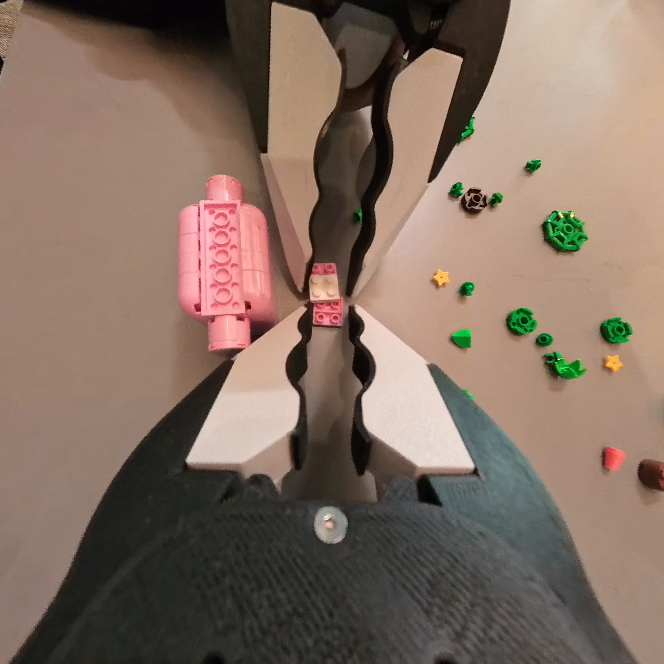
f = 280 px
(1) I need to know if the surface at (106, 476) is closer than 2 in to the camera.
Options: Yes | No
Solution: No
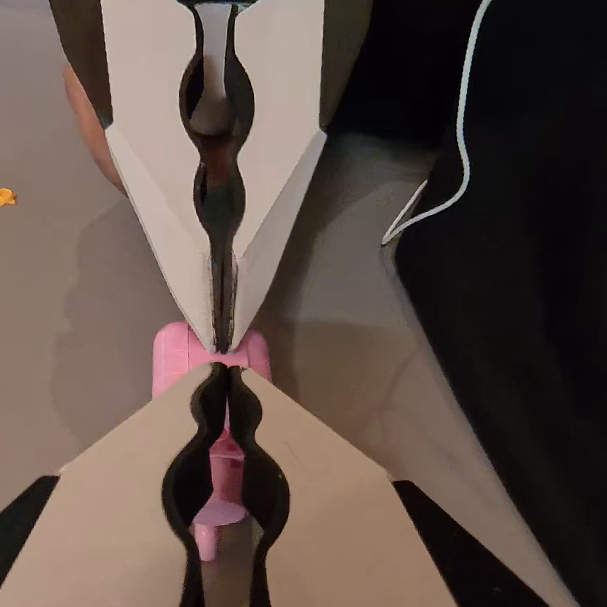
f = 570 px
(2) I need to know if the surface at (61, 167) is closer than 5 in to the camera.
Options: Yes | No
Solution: No
